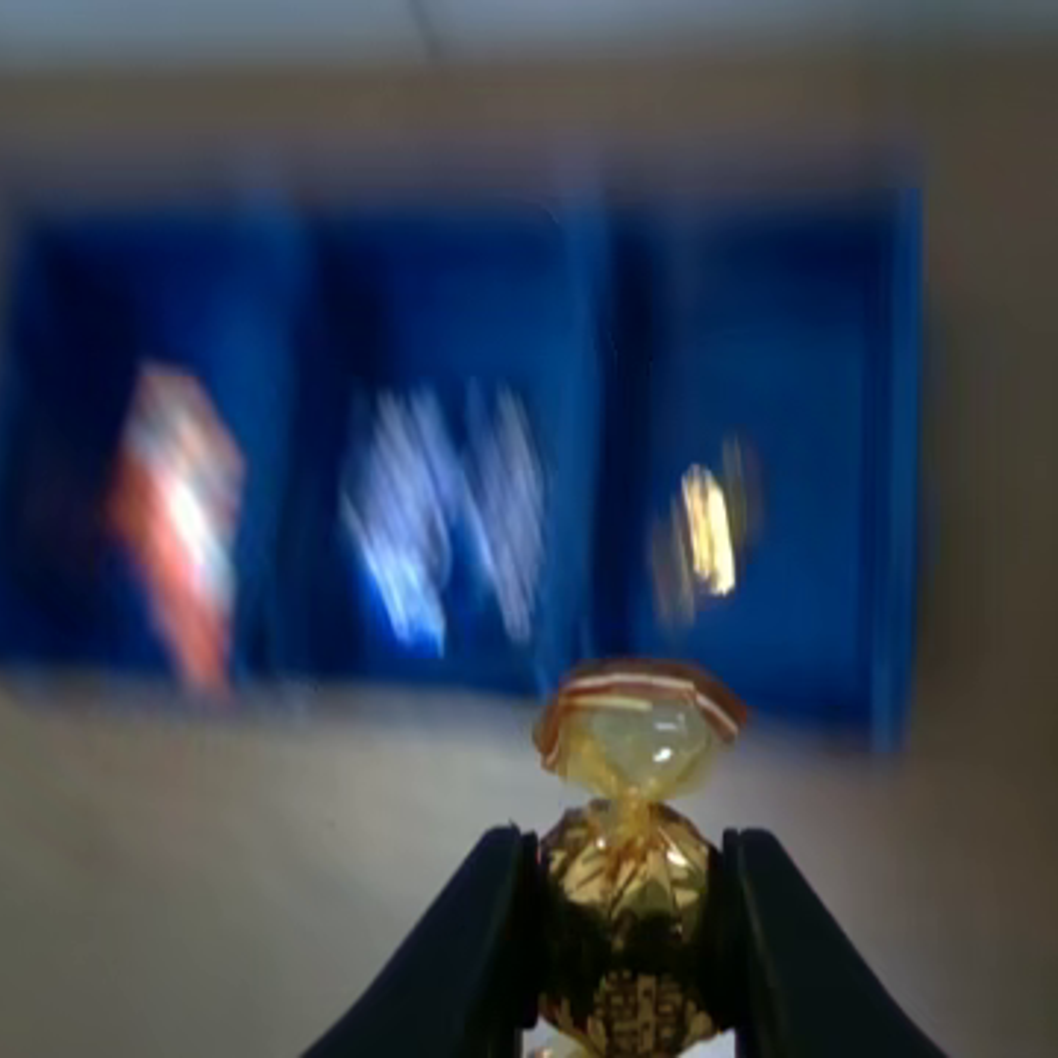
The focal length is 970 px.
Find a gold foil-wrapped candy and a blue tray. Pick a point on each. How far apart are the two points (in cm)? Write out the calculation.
Gold foil-wrapped candy: at (642, 718), depth ≈ 8.8 cm
Blue tray: at (689, 324), depth ≈ 35.2 cm
Gap in the image plane ≈ 9.6 cm
Depth gap = 35.2 - 8.8 = 26.4 cm
Distance = sqrt(gap in the image plane^2 + depth gap^2) = sqrt(9.6^2 + 26.4^2) = 28.1 cm
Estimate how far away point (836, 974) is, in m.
0.07
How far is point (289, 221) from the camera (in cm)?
29.8
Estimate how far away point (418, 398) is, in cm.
35.8
